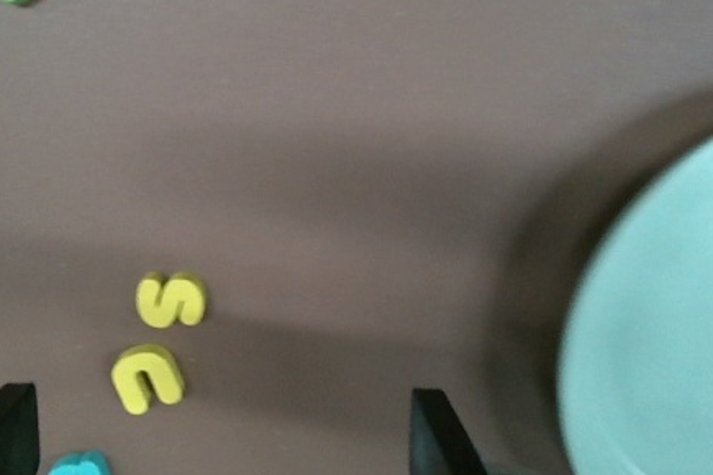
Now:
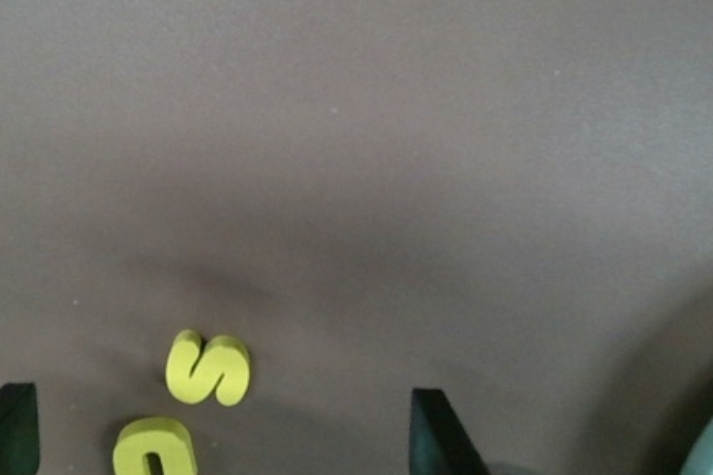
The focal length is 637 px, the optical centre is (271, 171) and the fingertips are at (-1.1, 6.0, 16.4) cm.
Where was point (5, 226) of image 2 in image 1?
out of view
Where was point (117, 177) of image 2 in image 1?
[73, 165]
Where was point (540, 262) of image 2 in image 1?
[422, 178]
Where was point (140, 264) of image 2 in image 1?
[104, 227]
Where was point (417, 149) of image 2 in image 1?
[304, 98]
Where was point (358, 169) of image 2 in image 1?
[257, 123]
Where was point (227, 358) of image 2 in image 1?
[183, 288]
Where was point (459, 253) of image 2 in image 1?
[354, 177]
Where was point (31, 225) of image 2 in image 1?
[17, 212]
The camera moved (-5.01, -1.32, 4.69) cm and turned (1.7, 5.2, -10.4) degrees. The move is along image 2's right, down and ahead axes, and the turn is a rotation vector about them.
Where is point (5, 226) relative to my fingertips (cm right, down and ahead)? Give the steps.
Same point in image 1: out of view, so can't triangulate
Depth by eye ≈ 18.5 cm
Right of the camera = (x - centre x) * depth / focal length = (5 - 271) * 18.5 / 637 = -7.7 cm
Down from the camera = (y - centre y) * depth / focal length = (226 - 171) * 18.5 / 637 = 1.6 cm
Offset = (right, down, depth) - fingertips = (-7.7, 1.6, 18.5) - (-1.1, 6.0, 16.4) = (-6.6, -4.4, 2.1) cm
Would closing now pinch that exact spot? no
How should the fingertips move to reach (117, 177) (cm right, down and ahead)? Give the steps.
Same point in image 1: (73, 165)
Lens distortion: small
With the camera's turn undone = (73, 165) rotated by (-1.7, -5.2, 10.4) degrees = (11, 142)
Shift in x = 11 - 117 = -106 px
Pixels from centre = 11 - 271 = -260 px
Depth = (focal length * move right - pixels from centre * move ahead) / shift = (637 * (-5.01) - (-260) * 4.69) / (-106) = (-3191.37 - (-1219.4)) / (-106) = -1971.97 / (-106) = 18.6 cm
Right of the camera = (x - centre x) * depth / focal length = (117 - 271) * 18.6 / 637 = -4.5 cm
Down from the camera = (y - centre y) * depth / focal length = (177 - 171) * 18.6 / 637 = 0.2 cm
Offset = (right, down, depth) - fingertips = (-4.5, 0.2, 18.6) - (-1.1, 6.0, 16.4) = (-3.4, -5.8, 2.2) cm
Would closing now pinch that exact spot? no
